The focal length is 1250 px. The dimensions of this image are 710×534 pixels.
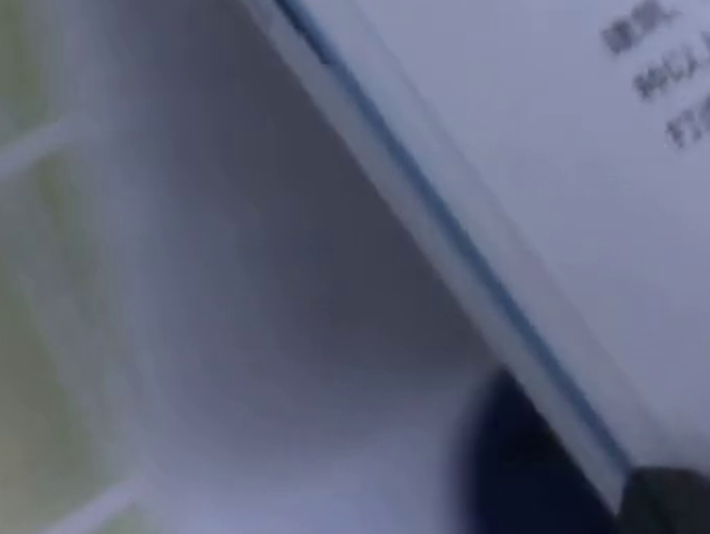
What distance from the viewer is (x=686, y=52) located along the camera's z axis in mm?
111

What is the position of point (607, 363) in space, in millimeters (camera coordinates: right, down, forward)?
(22, 8, 114)

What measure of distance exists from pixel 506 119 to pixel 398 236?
0.100m

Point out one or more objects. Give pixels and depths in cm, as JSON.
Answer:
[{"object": "printed page", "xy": [669, 3], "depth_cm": 11.1}]

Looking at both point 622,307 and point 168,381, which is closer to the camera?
point 622,307

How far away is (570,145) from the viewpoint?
0.111 metres

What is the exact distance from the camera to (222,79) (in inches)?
7.88

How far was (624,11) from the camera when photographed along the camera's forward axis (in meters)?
0.110

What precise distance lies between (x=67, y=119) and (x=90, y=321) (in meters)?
0.031

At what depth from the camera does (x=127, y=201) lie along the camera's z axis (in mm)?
188

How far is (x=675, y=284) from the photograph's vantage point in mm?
114

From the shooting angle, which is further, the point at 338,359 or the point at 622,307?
the point at 338,359

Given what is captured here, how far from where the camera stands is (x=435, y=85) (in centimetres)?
10.9

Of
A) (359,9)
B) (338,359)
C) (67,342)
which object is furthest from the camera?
(338,359)

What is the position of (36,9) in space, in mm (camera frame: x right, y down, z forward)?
(-48, -39, 187)

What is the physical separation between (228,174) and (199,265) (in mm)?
16

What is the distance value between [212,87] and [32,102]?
0.096 ft

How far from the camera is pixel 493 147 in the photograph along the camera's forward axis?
110 mm
